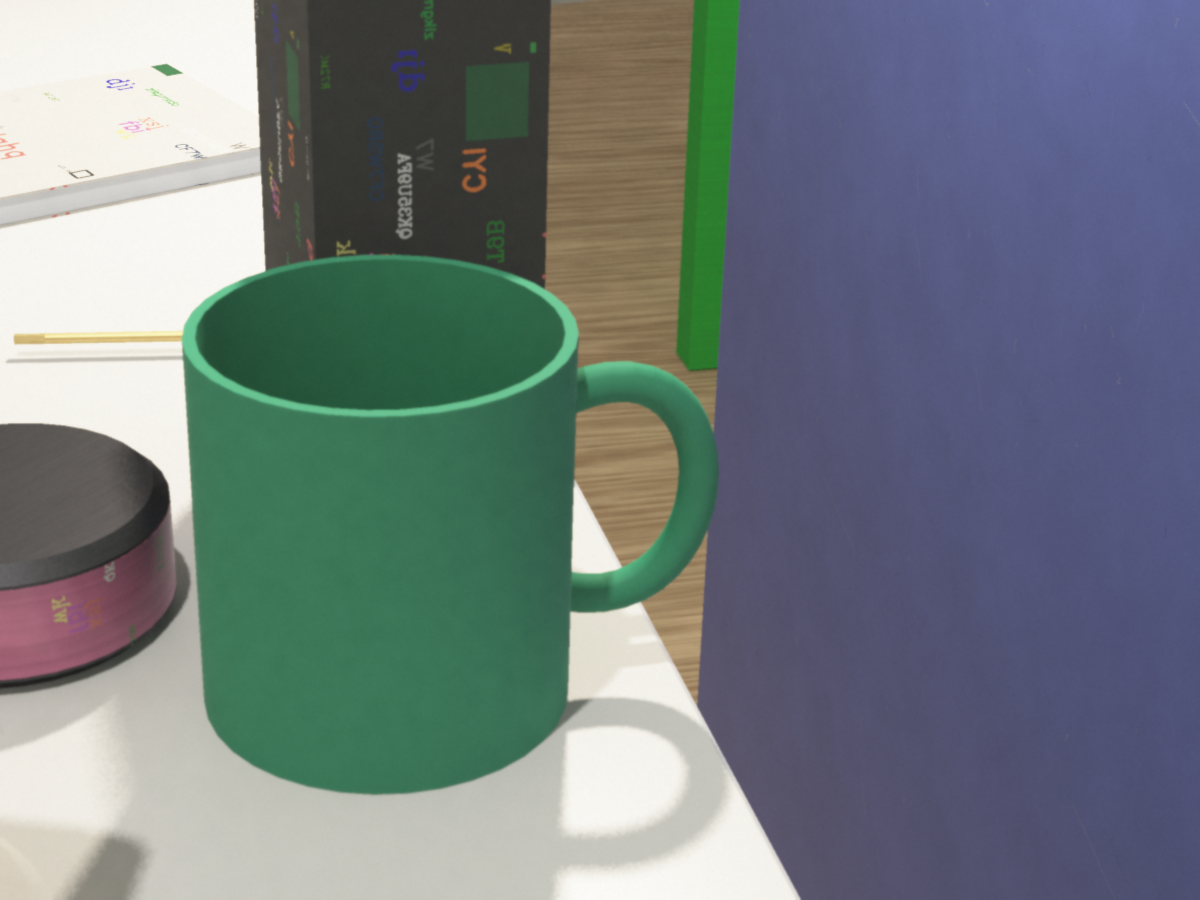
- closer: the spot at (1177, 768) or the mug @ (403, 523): mug @ (403, 523)
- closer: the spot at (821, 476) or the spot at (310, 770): spot at (310, 770)
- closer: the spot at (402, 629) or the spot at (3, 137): spot at (402, 629)
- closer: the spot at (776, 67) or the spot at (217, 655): spot at (217, 655)
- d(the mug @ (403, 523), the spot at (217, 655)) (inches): 2.7
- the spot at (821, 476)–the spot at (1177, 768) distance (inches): 15.9
